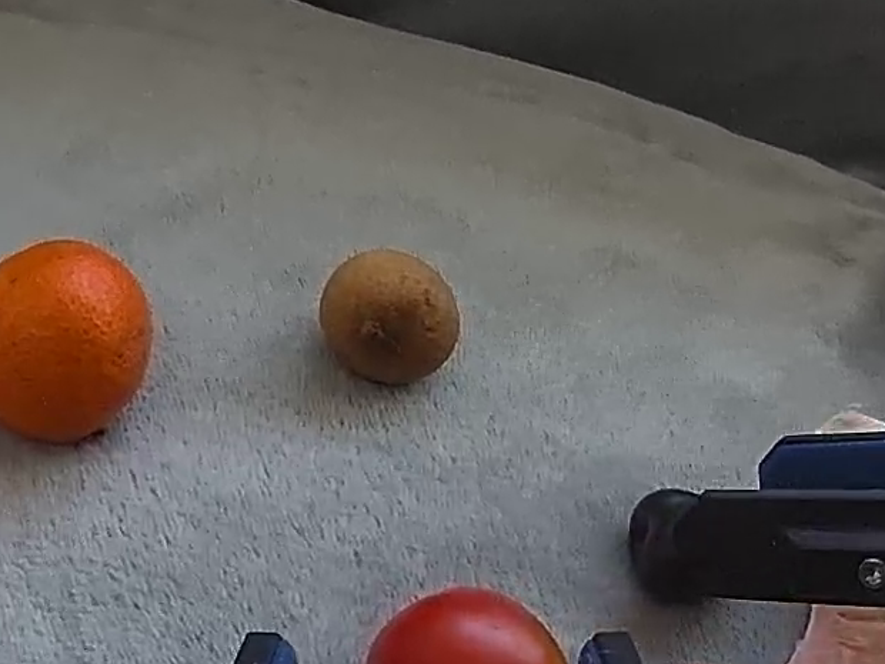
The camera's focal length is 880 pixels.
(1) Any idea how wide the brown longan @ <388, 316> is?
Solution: 0.029 metres, roughly.
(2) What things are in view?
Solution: An orange fruit, a round brown item, a shiny red item, a cloth, gripper parts
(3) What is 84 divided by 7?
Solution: It's 12
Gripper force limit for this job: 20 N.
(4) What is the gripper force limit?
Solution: The gripper force limit is 20 N.
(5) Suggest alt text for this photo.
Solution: Three round pieces of produce rest on a pale fuzzy cloth near a dark gripper.
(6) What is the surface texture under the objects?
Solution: It looks soft and fuzzy, with short fibres like a plush blanket.
